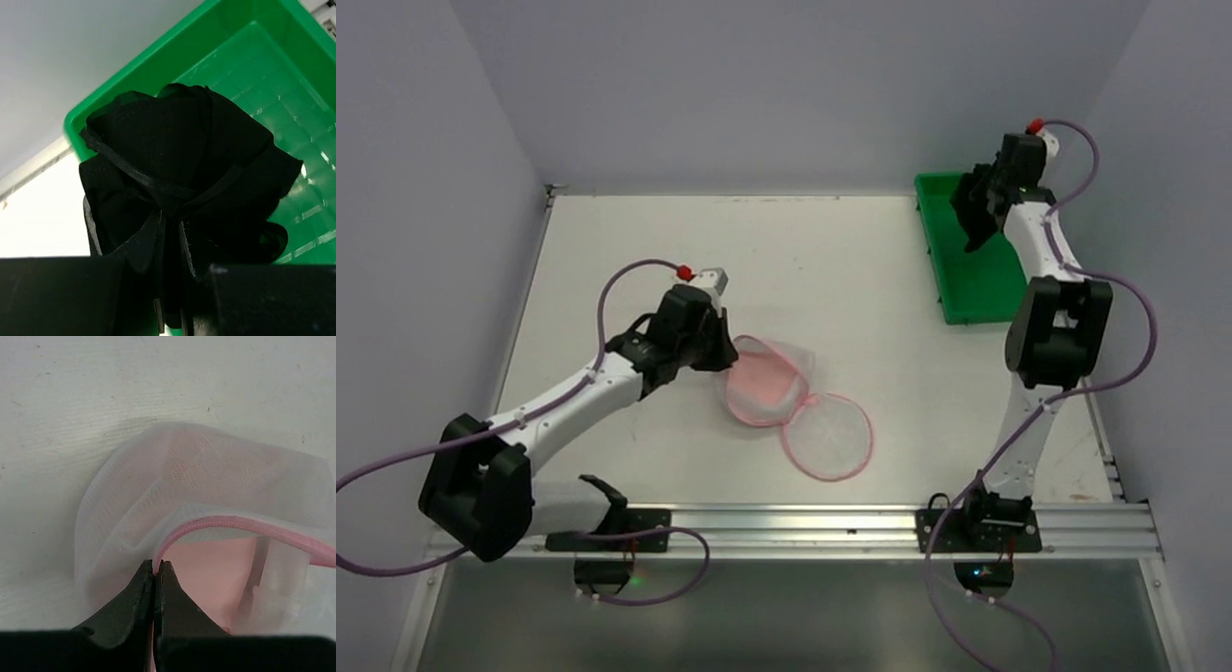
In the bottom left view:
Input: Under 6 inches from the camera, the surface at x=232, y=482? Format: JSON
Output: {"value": false}
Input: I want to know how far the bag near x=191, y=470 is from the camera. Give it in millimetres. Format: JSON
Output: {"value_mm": 245}
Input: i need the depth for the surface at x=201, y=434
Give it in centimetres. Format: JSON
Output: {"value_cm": 25.3}
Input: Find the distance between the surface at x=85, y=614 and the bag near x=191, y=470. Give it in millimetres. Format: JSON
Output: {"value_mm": 136}
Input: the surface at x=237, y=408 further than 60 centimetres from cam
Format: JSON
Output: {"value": false}
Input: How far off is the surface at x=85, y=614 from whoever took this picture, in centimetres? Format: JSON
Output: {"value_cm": 23.5}
